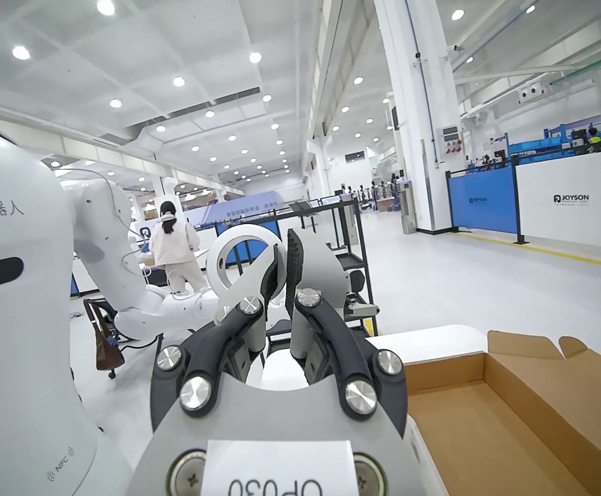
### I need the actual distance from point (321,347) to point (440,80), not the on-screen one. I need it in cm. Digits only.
415.3

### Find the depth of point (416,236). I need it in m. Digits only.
4.090

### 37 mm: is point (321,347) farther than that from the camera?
Yes

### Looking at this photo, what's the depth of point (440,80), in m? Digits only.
2.866

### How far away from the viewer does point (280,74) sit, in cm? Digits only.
425.6

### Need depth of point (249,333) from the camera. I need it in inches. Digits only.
3.3

